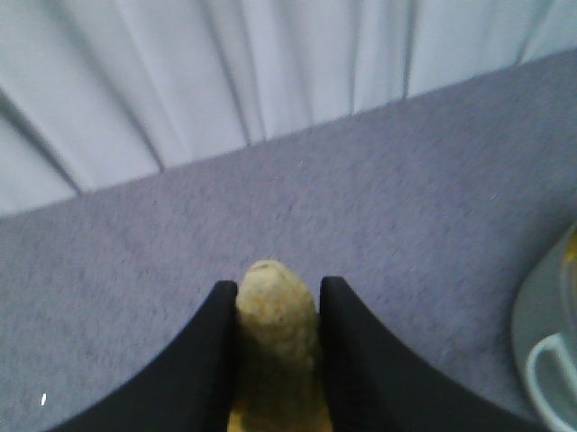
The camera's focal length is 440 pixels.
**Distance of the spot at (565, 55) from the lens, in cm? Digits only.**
65.0

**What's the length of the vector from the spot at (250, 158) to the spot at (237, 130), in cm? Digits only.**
4.5

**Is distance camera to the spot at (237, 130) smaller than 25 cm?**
no

